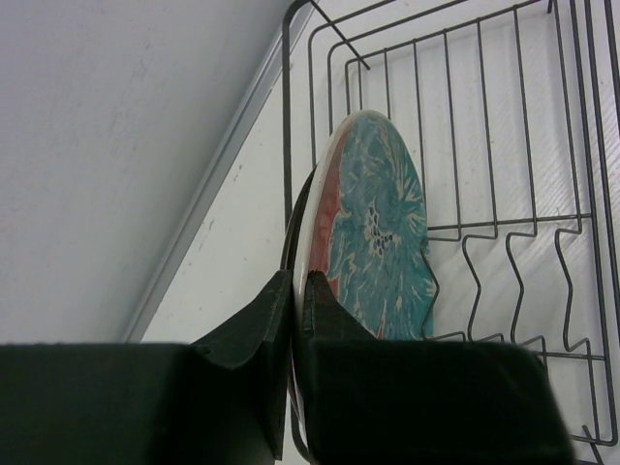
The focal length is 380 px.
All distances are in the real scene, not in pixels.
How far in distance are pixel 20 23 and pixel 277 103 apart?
0.864ft

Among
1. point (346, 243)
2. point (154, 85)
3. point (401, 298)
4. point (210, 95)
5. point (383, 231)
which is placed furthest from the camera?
point (210, 95)

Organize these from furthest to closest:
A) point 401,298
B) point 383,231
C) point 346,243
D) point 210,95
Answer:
1. point 210,95
2. point 401,298
3. point 383,231
4. point 346,243

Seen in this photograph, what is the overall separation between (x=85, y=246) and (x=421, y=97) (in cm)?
47.1

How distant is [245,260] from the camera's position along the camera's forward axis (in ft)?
1.618

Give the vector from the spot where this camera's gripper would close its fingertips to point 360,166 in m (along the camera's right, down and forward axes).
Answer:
(0.031, -0.054, 0.052)

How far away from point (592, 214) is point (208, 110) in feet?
1.514

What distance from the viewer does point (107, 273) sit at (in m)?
0.568

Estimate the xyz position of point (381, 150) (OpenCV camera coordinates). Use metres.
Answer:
(0.040, -0.050, 0.219)

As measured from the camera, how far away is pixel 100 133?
0.447 meters

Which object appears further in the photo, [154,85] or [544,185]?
[154,85]

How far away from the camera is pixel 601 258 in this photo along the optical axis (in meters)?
0.302

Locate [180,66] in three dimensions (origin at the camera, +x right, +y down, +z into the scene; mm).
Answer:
(-164, -213, 466)

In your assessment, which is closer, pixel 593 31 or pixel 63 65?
pixel 593 31

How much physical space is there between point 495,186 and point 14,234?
0.533m

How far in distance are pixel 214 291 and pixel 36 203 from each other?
235mm

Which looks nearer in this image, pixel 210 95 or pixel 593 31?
pixel 593 31

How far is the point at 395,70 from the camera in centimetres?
40.0

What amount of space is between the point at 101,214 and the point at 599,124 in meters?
0.560

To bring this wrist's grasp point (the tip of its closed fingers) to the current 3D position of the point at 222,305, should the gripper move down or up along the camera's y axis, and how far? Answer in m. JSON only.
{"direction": "down", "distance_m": 0.075}

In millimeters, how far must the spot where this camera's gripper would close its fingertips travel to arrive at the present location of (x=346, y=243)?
47

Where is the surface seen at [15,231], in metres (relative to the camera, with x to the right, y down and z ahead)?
(-0.351, -0.008, 0.443)

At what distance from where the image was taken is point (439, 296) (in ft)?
1.193

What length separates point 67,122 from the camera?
41.6cm

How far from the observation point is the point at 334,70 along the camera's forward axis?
0.438m

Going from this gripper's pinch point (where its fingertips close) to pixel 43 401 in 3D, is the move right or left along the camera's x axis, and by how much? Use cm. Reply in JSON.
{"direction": "left", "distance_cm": 1.7}

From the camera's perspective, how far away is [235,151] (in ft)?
1.722
